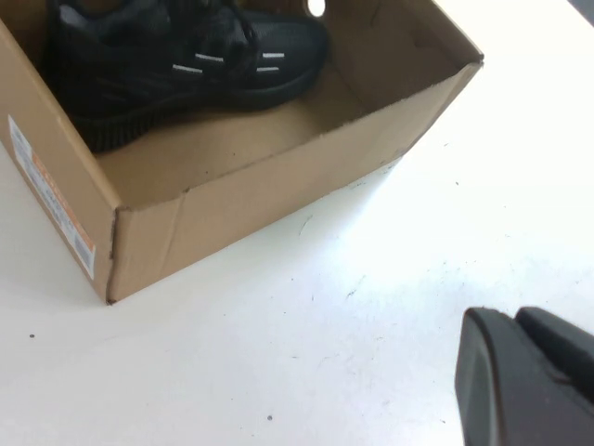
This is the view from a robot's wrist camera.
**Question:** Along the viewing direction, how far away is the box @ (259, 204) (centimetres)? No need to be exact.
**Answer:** 37 centimetres

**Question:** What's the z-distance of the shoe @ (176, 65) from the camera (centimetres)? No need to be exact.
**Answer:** 40 centimetres

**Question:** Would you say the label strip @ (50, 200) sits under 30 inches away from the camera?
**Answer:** yes

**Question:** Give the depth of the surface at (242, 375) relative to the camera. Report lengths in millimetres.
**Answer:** 378 millimetres

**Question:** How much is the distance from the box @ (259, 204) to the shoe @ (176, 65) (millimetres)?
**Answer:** 119 millimetres

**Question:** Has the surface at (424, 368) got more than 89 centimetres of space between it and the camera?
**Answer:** no

